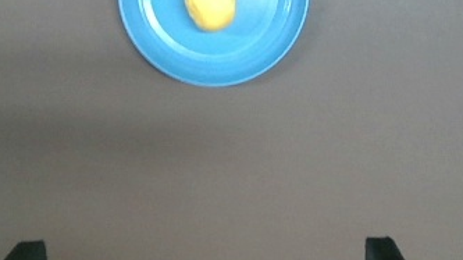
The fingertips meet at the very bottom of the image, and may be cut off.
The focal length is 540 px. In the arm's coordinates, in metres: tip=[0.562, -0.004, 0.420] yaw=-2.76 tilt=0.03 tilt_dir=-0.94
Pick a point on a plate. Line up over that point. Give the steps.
Plate: pixel (231, 56)
Going straight down, the gripper lands at: (231, 76)
Offset right in the image: about 0.000 m
Offset up in the image: about 0.021 m
Image right, in the arm's axes = (cos(yaw), sin(yaw)) = (cos(-2.76), sin(-2.76)) = (-0.928, -0.372)
Image up, in the arm's axes = (-sin(yaw), cos(yaw)) = (0.372, -0.928)
Move = offset right * image right + offset up * image up = 0.000 * (-0.928, -0.372) + 0.021 * (0.372, -0.928) = (0.008, -0.019) m
Goal = tip + move = (0.562, -0.004) + (0.008, -0.019) = (0.570, -0.023) m
Length of the move = sqrt(0.008^2 + (-0.019)^2) = 0.021 m
Lined up before the move (within 0.02 m)? 0.021 >= 0.02, so no
